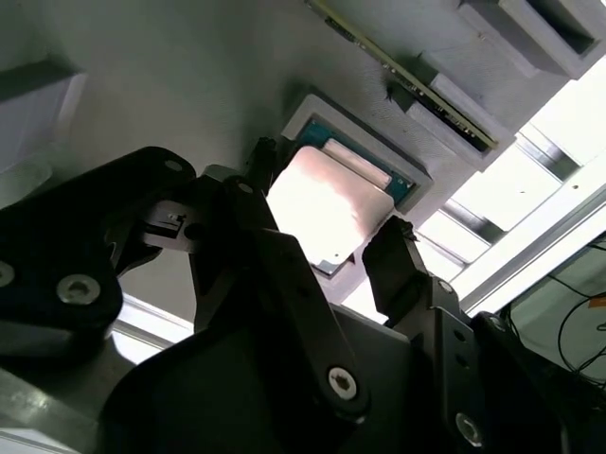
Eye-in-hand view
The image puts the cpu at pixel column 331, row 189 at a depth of 5.5 in.
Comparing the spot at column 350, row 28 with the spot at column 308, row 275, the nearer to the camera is the spot at column 308, row 275.
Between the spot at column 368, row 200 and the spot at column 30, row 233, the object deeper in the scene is the spot at column 368, row 200.
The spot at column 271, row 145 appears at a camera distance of 5.5 in.
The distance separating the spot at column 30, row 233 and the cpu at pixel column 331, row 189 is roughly 3.7 in.
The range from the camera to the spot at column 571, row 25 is 4.1 in.
